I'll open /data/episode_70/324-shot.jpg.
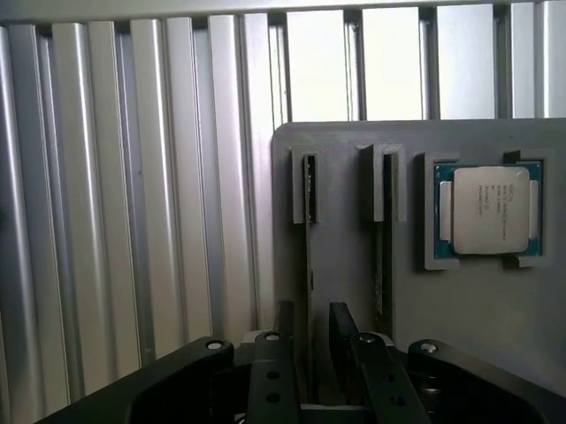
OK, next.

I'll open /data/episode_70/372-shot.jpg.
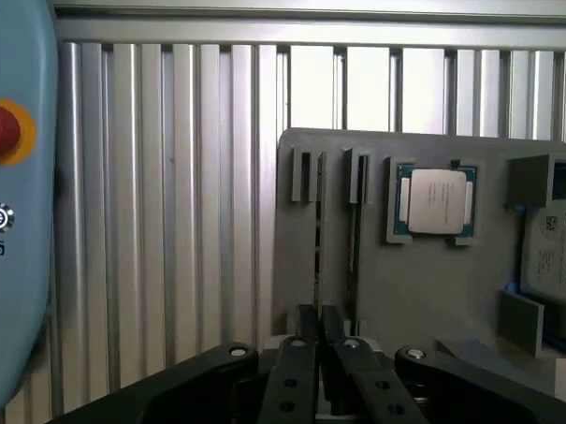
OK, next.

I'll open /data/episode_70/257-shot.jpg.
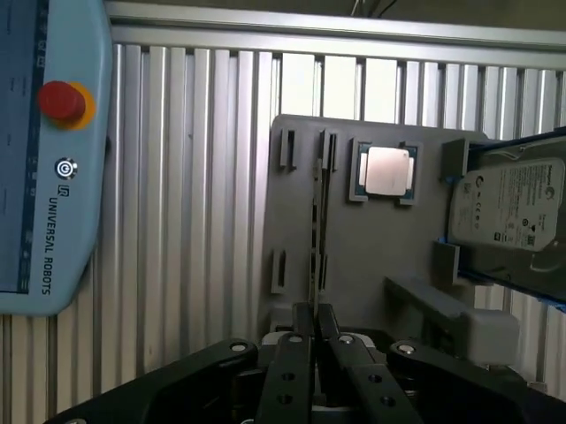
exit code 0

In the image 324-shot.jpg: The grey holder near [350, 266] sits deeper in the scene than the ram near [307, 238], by 2.4 centimetres.
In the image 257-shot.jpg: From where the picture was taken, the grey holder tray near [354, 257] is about 32.5 centimetres away.
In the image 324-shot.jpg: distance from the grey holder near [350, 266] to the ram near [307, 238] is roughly 3.8 centimetres
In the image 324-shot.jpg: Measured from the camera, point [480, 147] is 17.9 centimetres away.
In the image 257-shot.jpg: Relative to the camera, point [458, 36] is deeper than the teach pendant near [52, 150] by 5.8 centimetres.
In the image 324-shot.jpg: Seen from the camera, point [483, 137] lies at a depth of 17.9 centimetres.
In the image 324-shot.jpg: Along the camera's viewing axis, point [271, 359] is 9.5 centimetres out.
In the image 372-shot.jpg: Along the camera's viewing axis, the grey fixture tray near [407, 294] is 25.5 centimetres out.
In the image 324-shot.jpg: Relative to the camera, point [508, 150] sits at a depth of 17.9 centimetres.
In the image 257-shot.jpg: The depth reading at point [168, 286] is 32.3 centimetres.
